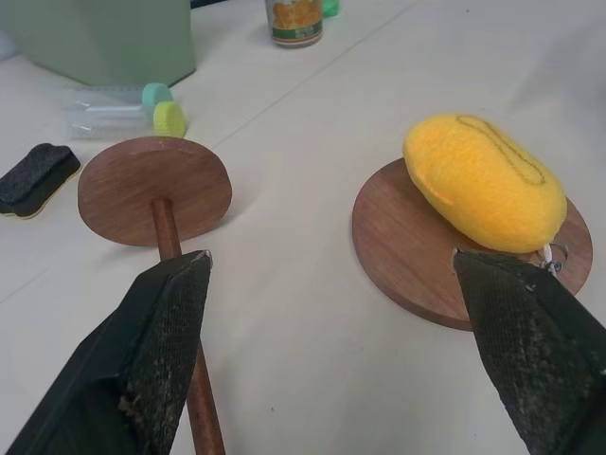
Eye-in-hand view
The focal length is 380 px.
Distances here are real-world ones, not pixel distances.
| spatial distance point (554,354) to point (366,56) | 45.7 centimetres |
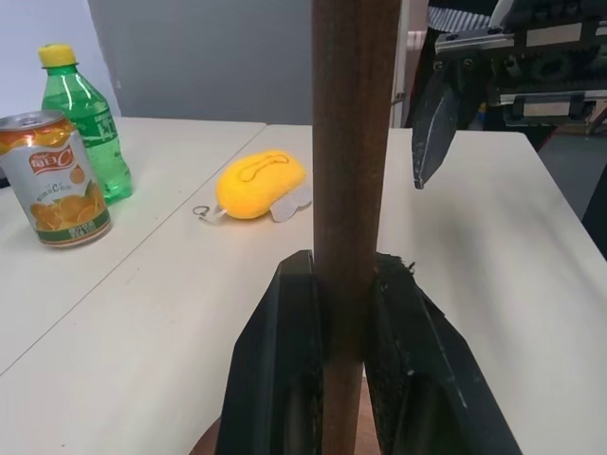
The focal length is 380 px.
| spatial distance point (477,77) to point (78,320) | 32.4 centimetres |
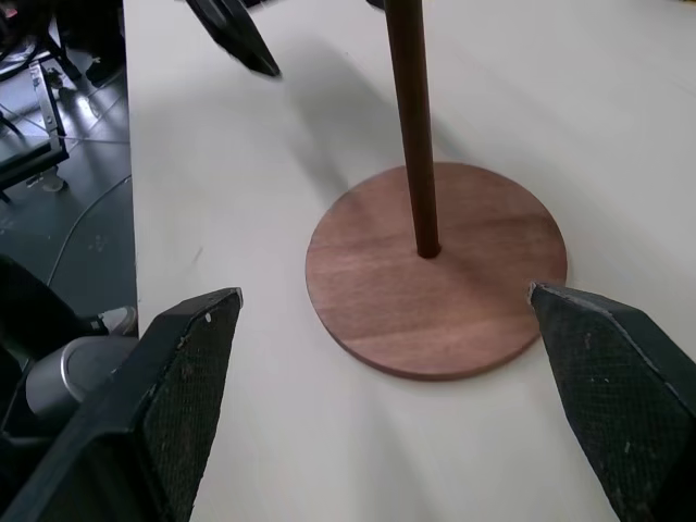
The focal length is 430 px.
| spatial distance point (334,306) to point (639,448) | 16.8 centimetres |
